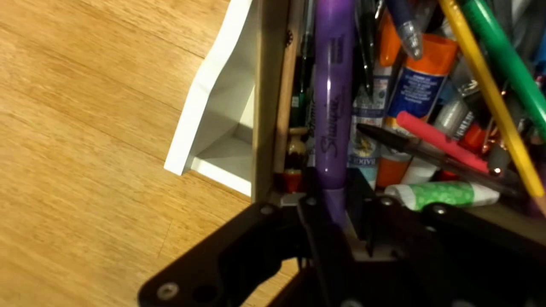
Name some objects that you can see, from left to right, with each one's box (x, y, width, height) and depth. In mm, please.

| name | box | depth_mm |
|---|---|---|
| wooden pencil | [273, 0, 32, 174] | 178 |
| black pen | [290, 0, 25, 127] | 181 |
| black pen | [355, 0, 21, 98] | 163 |
| black pen | [357, 124, 169, 75] | 195 |
| orange glue stick | [376, 34, 82, 153] | 181 |
| dark blue pen | [384, 0, 39, 61] | 148 |
| green and white tube | [385, 181, 115, 30] | 199 |
| pink pen | [396, 111, 93, 62] | 188 |
| yellow pencil | [439, 0, 107, 216] | 160 |
| green pen | [459, 0, 87, 138] | 158 |

